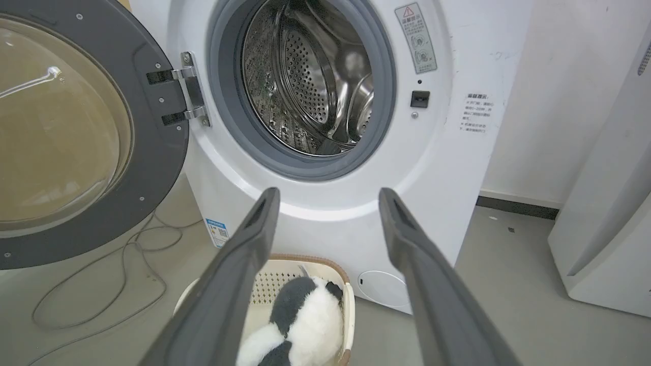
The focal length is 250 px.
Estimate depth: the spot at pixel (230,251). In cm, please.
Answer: approximately 7.8 centimeters
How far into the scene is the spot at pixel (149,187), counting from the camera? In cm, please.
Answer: approximately 46.8 centimeters
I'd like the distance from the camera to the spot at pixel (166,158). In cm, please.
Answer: approximately 47.0 centimeters
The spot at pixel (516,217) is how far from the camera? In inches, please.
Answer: approximately 32.1 inches
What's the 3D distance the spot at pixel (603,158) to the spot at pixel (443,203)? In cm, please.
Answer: approximately 44.0 centimeters
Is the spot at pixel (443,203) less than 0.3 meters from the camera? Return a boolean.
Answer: false
